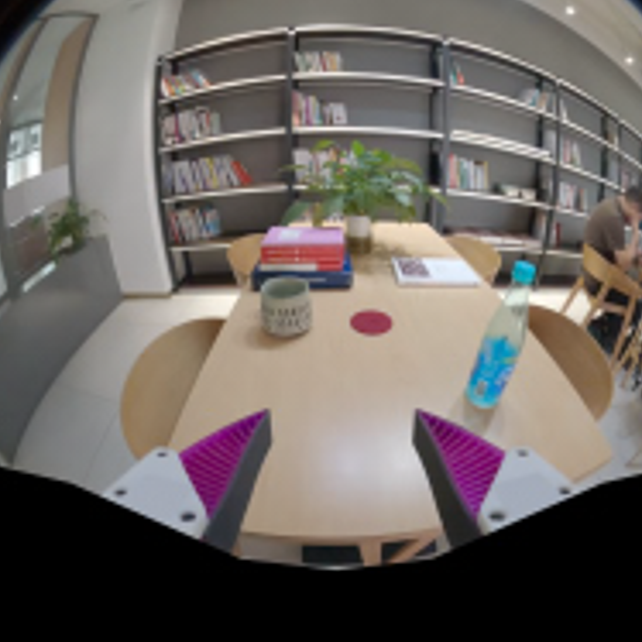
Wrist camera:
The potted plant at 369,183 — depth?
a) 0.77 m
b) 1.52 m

a) 0.77 m

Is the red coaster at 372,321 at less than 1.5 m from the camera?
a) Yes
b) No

a) Yes

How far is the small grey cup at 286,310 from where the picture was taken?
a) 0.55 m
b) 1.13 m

a) 0.55 m

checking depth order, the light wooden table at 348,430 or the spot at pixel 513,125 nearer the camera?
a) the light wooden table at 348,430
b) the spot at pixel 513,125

a) the light wooden table at 348,430

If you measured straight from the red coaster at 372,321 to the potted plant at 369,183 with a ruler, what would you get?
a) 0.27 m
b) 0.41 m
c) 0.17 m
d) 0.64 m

b) 0.41 m

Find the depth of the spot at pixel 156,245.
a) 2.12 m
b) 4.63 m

a) 2.12 m

